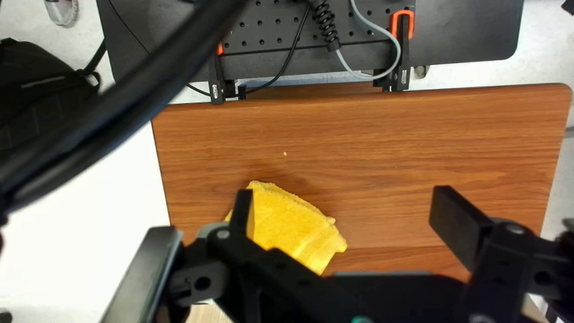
Prompt: Does the cloth at (291, 219) lie beyond 20 centimetres of the camera? (Y/N)
Response: Y

Prompt: The spot at (228, 211) is how far from the camera?
Response: About 51.8 centimetres

Prompt: which one closer to camera, the spot at (76, 279) or the spot at (464, 54)?
Response: The spot at (464, 54)

Prompt: How far does the camera sit from the spot at (396, 52)?
Response: About 44.1 centimetres

Prompt: Judging from the image, how far is the spot at (185, 150) from the cloth at (291, 219)?
Response: About 18.5 centimetres

Prompt: If I'm looking through this camera, how far away is the spot at (511, 140)?
Response: About 47.2 centimetres

